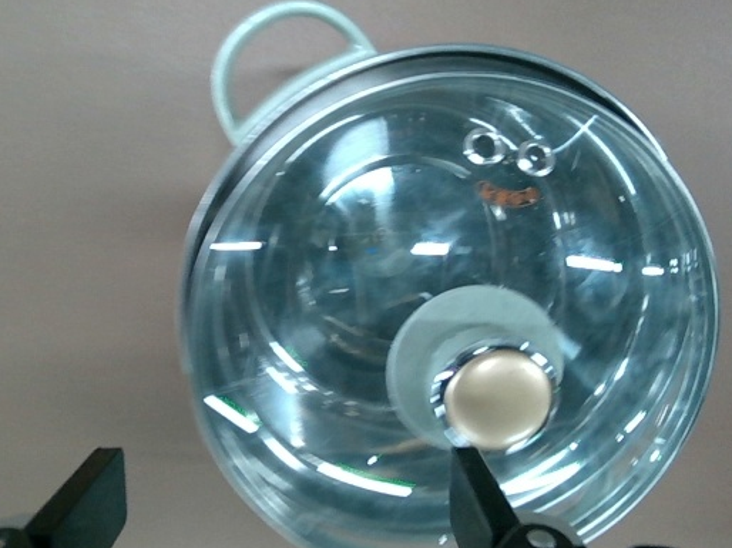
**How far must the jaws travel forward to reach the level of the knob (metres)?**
Around 0.027 m

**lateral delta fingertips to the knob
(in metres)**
Right: 0.072 m

